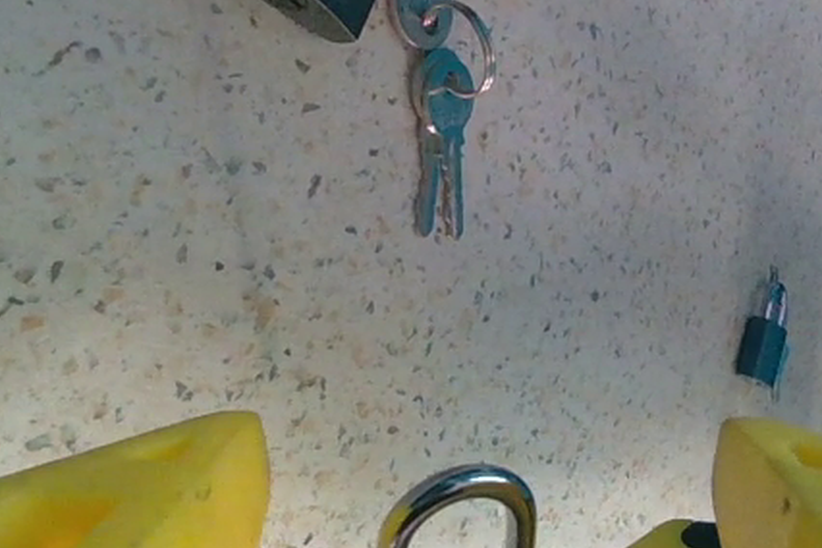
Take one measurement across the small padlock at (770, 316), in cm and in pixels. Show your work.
True size ≈ 4.4 cm
Edge pixels: (755, 379), (780, 279)
Apparent size = sqrt((780 - 755)^2 + (379 - 279)^2) = 103 px
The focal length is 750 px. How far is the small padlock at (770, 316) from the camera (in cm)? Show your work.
Distance from the camera = focal length * true size / apparent size = 750 * 4.4 / 103 = 32.0 cm
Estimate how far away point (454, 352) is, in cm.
17.3
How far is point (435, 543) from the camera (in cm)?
17.3
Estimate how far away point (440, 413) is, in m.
0.171
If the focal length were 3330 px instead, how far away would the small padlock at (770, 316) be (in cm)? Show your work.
Distance from the camera = focal length * true size / apparent size = 3330 * 4.4 / 103 = 142.3 cm
